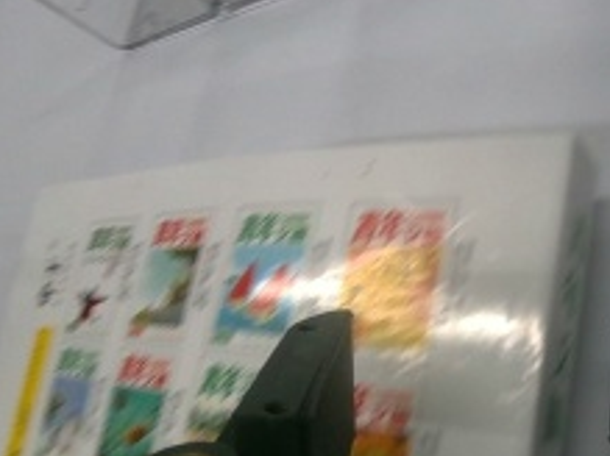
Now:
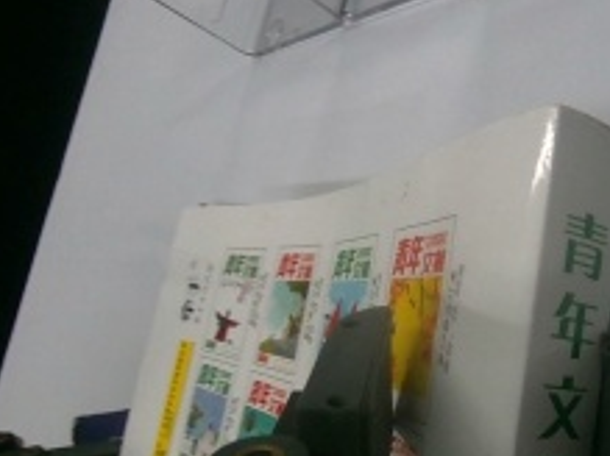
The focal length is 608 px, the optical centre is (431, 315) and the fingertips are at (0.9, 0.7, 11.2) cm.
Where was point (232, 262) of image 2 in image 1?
[98, 237]
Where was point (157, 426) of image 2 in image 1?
[8, 427]
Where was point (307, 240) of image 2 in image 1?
[196, 203]
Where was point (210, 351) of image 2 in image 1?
[72, 334]
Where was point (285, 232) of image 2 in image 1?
[165, 197]
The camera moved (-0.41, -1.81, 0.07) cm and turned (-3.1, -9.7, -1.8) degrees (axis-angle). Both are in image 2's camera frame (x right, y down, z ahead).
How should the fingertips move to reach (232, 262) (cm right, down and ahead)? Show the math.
In image 1: (98, 237)
Lens distortion: small
Without the rotation = (98, 237) rotated by (3.1, 9.7, 1.8) degrees = (222, 202)
Shift in y = 202 - 262 = -60 px
Pixels from centre = 202 - 315 = -113 px
Depth = (focal length * move down - pixels from centre * move ahead) / shift = (608 * (-1.81) - (-113) * 0.07) / (-60) = (-1100.48 - (-7.91)) / (-60) = -1092.57 / (-60) = 18.2 cm
Right of the camera = (x - centre x) * depth / focal length = (232 - 431) * 18.2 / 608 = -6.0 cm
Down from the camera = (y - centre y) * depth / focal length = (262 - 315) * 18.2 / 608 = -1.6 cm
From the fingertips = (right, down, depth) - fingertips = (-6.0, -1.6, 18.2) - (0.9, 0.7, 11.2) = (-6.9, -2.3, 7.0) cm
Between the fingers? no
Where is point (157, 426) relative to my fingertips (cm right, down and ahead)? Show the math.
In image 1: (8, 427)
Lens distortion: small
Without the rotation = (8, 427) rotated by (3.1, 9.7, 1.8) degrees = (146, 374)
Shift in y = 374 - 426 = -52 px
Pixels from centre = 374 - 315 = 59 px
Depth = (focal length * move down - pixels from centre * move ahead) / shift = (608 * (-1.81) - 59 * 0.07) / (-52) = (-1100.48 - 4.13) / (-52) = -1104.61 / (-52) = 21.2 cm
Right of the camera = (x - centre x) * depth / focal length = (157 - 431) * 21.2 / 608 = -9.6 cm
Down from the camera = (y - centre y) * depth / focal length = (426 - 315) * 21.2 / 608 = 3.9 cm
From the fingertips = (right, down, depth) - fingertips = (-9.6, 3.9, 21.2) - (0.9, 0.7, 11.2) = (-10.5, 3.2, 10.0) cm
Between the fingers? no
